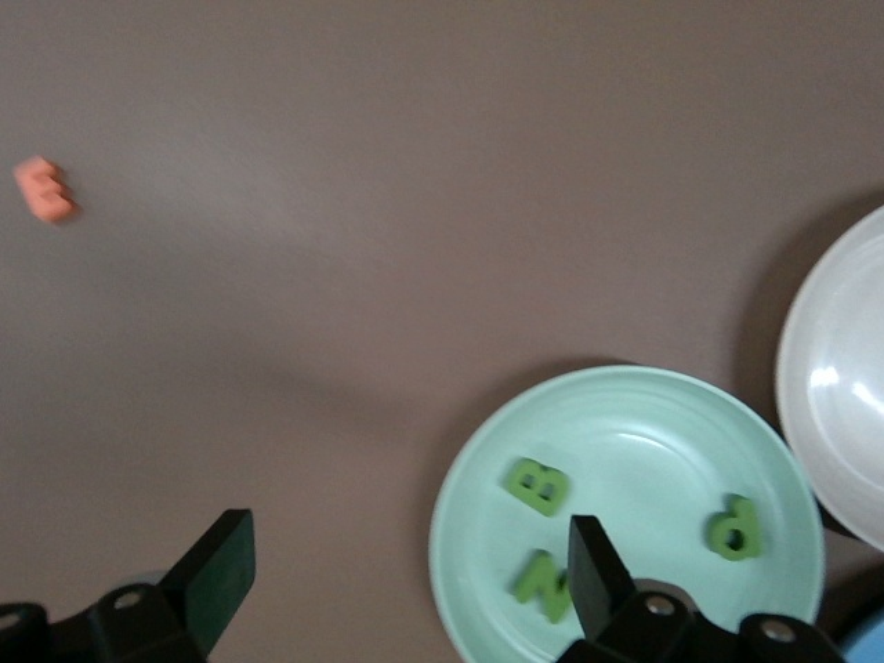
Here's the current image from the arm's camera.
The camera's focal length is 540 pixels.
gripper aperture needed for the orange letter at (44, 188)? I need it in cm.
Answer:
2.5 cm
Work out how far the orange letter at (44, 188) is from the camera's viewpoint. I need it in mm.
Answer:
306 mm
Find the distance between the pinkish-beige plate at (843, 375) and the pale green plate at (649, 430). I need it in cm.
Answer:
10.6 cm
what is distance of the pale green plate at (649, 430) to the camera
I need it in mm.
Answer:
289 mm
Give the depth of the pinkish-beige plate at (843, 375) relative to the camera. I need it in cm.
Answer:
28.3 cm
